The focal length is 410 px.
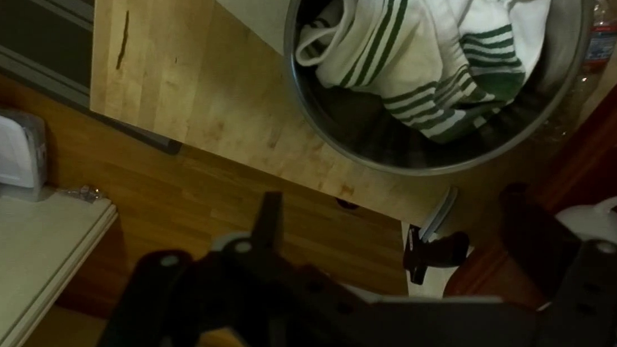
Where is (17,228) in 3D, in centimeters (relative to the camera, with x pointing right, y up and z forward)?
(-119.4, -22.7, 171.1)

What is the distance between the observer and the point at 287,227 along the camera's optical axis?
190.7 cm

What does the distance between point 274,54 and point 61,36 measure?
4.305 ft

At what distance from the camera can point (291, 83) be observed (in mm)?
380

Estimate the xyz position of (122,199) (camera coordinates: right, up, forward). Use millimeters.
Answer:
(-860, -119, 1919)

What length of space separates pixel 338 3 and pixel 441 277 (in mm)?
393

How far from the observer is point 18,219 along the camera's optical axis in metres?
1.742

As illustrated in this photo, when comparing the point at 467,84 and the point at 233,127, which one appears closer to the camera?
the point at 467,84

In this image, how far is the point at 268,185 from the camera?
1.778 meters

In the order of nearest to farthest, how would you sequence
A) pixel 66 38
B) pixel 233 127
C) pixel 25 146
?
pixel 233 127
pixel 66 38
pixel 25 146

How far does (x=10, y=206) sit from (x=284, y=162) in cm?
172.6

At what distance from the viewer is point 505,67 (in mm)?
378

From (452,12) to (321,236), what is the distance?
1.620 meters

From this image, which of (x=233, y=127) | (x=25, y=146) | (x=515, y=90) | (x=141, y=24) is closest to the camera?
(x=515, y=90)

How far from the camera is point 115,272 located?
223.5cm

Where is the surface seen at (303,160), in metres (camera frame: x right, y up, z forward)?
(-0.007, 0.019, 0.588)

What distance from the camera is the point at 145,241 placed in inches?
81.56

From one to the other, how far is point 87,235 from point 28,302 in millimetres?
351

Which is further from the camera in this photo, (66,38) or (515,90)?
(66,38)

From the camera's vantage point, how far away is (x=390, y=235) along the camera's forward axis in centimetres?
186.1

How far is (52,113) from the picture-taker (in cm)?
167.2

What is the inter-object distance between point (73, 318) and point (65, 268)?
3.322ft

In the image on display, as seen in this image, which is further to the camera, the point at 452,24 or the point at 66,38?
the point at 66,38
